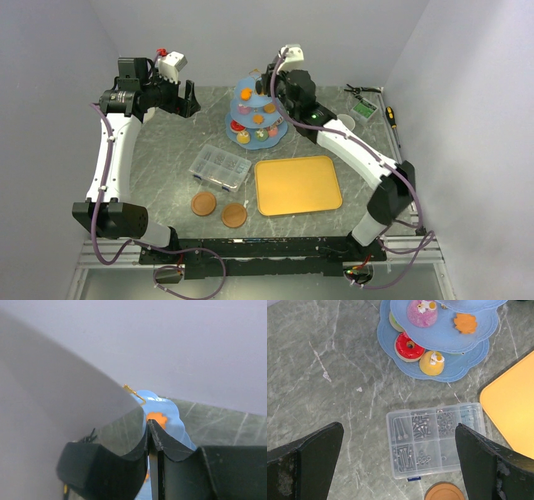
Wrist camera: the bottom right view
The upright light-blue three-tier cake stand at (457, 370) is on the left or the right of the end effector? right
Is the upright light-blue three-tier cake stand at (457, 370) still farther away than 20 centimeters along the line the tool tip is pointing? yes
